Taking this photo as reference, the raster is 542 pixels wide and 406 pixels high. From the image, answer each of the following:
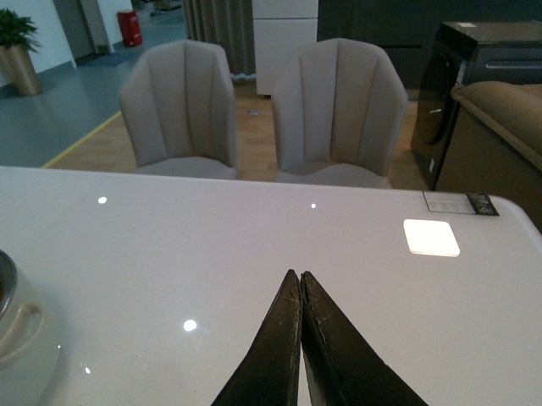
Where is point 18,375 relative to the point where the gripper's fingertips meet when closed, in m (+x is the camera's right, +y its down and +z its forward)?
(-0.269, 0.152, 0.245)

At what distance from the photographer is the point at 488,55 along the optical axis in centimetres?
153.3

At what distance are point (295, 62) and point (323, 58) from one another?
0.300 ft

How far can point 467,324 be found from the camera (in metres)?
0.482

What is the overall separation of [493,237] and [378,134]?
611 mm

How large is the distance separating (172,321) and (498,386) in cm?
43.2

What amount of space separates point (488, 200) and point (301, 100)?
2.247 ft

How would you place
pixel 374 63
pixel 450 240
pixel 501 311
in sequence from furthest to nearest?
pixel 374 63
pixel 450 240
pixel 501 311

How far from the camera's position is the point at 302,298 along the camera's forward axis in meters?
0.086

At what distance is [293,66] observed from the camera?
113.8 centimetres

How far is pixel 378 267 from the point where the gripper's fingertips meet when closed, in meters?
0.515

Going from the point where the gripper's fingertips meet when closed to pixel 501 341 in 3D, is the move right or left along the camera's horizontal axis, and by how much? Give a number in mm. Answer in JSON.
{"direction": "right", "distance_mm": 309}

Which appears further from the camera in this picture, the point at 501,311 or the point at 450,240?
the point at 450,240

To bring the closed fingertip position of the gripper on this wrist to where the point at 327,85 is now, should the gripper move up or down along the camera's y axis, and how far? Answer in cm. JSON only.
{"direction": "up", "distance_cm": 44.1}

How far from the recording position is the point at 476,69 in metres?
1.573

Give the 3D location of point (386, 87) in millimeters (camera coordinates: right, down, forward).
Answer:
(376, -391, 1095)

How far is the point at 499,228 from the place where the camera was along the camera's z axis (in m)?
0.660

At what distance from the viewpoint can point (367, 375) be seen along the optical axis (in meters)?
0.063

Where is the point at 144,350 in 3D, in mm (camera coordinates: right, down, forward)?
(-170, 193, 449)

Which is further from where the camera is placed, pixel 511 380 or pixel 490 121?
pixel 490 121

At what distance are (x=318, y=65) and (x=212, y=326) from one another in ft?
3.129

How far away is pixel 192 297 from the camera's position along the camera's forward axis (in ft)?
1.724

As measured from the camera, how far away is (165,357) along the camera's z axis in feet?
1.444

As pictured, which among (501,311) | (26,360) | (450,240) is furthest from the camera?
(450,240)

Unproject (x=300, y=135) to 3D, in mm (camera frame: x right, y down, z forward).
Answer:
(107, -264, 1246)

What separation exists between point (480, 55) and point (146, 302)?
5.772ft
